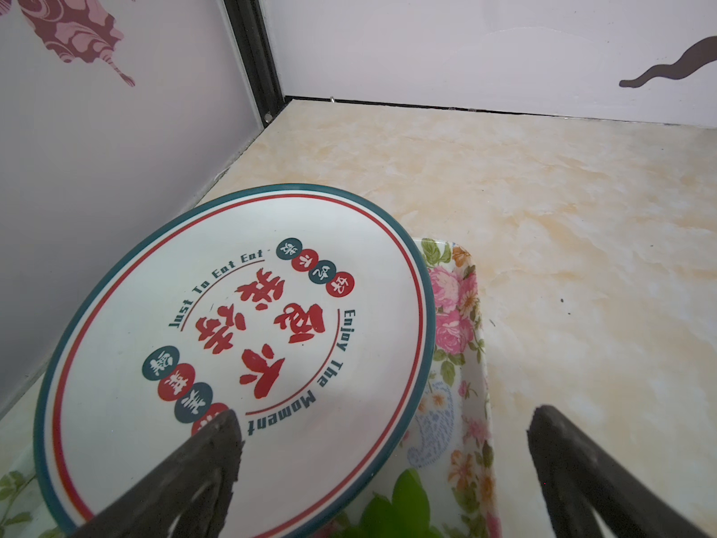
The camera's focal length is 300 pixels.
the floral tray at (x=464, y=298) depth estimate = 18.5 cm.
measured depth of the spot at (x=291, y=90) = 45.4 cm.
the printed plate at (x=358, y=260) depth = 19.4 cm.
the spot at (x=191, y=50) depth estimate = 33.1 cm.
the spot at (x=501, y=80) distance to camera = 36.3 cm.
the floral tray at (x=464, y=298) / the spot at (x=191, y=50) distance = 37.3 cm.
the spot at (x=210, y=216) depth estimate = 22.0 cm.
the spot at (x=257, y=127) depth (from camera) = 43.7 cm.
